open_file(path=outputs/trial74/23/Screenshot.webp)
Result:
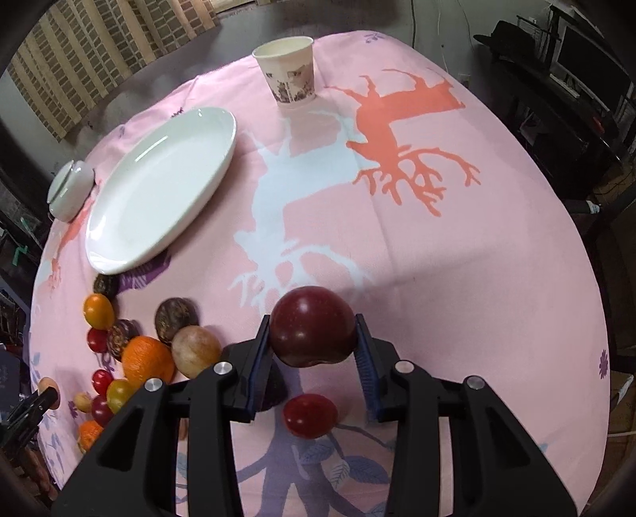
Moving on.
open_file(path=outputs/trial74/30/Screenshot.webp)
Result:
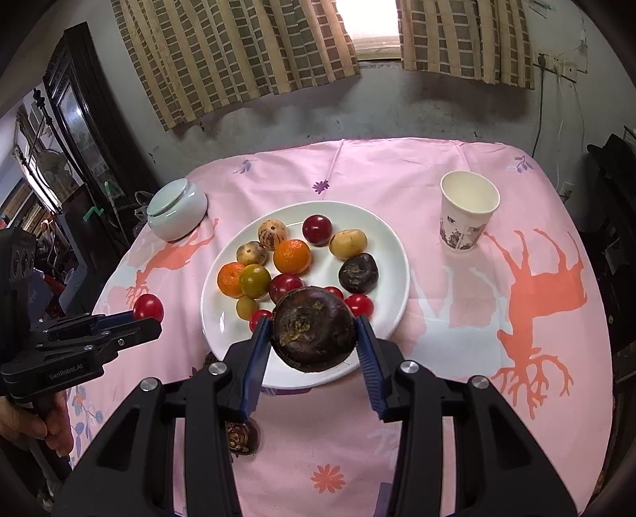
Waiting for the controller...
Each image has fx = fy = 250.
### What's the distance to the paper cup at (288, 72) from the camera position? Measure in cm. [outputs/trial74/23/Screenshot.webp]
Approximately 21.5 centimetres.

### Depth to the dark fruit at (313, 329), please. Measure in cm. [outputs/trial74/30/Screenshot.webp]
Its depth is about 10.7 centimetres.

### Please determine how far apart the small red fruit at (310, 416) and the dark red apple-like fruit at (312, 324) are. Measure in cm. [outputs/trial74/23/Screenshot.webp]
It comes to 6.9 centimetres.

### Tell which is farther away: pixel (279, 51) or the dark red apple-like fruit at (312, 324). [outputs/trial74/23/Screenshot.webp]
Pixel (279, 51) is farther.

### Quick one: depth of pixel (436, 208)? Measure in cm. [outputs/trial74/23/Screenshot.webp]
Roughly 16.9 centimetres.

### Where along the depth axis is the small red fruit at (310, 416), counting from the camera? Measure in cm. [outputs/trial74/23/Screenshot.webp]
Looks like 12.0 centimetres.

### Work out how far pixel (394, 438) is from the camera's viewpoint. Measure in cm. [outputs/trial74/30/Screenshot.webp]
17.6 centimetres.

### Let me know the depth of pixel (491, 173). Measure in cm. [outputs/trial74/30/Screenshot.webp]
About 32.6 centimetres from the camera.

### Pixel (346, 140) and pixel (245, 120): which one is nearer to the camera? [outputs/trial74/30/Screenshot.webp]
That's pixel (346, 140).

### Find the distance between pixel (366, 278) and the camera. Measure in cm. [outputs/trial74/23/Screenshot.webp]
It's roughly 16.6 centimetres from the lens.

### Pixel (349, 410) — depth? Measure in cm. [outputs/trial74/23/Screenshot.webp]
It's roughly 13.8 centimetres from the lens.

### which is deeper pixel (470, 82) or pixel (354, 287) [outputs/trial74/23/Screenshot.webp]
The more distant is pixel (470, 82).

